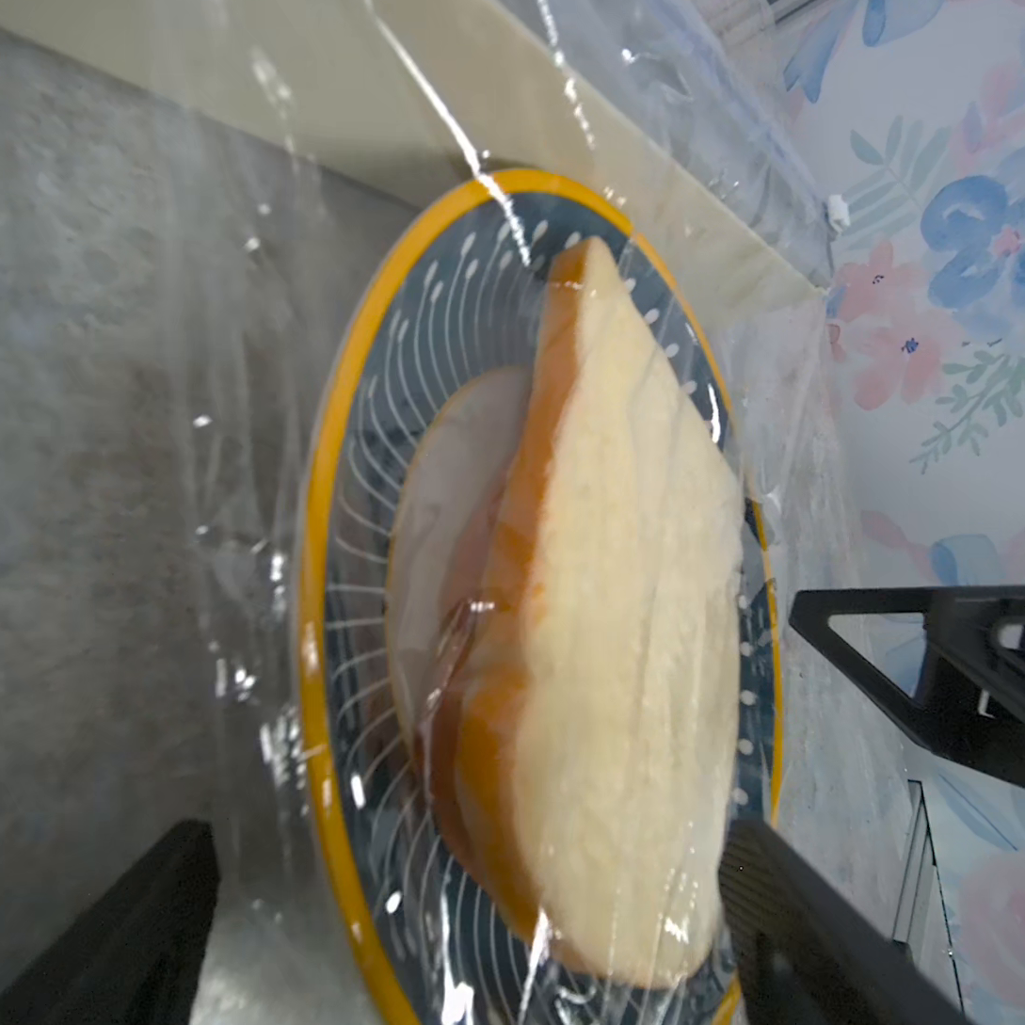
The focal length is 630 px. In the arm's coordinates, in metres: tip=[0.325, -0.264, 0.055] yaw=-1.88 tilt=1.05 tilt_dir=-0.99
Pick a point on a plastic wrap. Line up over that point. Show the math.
Plastic wrap: at (477, 856)
Where the gripper would land: (407, 825)
Error right in the image ~ 0.012 m
Error up in the image ~ -0.006 m
Image right, in the arm's axes = (cos(yaw), sin(yaw)) = (cos(-1.88), sin(-1.88)) = (-0.304, -0.953)
Image up, in the arm's axes = (-sin(yaw), cos(yaw)) = (0.953, -0.304)
Move = error right * image right + error up * image up = 0.012 * (-0.304, -0.953) + (-0.006) * (0.953, -0.304) = (-0.009, -0.010) m
Goal = tip + move = (0.325, -0.264) + (-0.009, -0.010) = (0.316, -0.274) m
Length of the move = sqrt((-0.009)**2 + (-0.010)**2) = 0.013 m
Lined up before moving (within 0.02 m)? 0.013 < 0.02, so yes
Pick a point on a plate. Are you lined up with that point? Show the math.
Plate: at (452, 306)
Where the gripper would land: (407, 825)
Error right in the image ~ 0.006 m
Error up in the image ~ 0.091 m
Image right, in the arm's axes = (cos(yaw), sin(yaw)) = (cos(-1.88), sin(-1.88)) = (-0.304, -0.953)
Image up, in the arm's axes = (-sin(yaw), cos(yaw)) = (0.953, -0.304)
Move = error right * image right + error up * image up = 0.006 * (-0.304, -0.953) + 0.091 * (0.953, -0.304) = (0.085, -0.033) m
Goal = tip + move = (0.325, -0.264) + (0.085, -0.033) = (0.410, -0.297) m
Length of the move = sqrt(0.085**2 + (-0.033)**2) = 0.091 m
Lined up (within 0.02 m)? 0.091 >= 0.02, so no
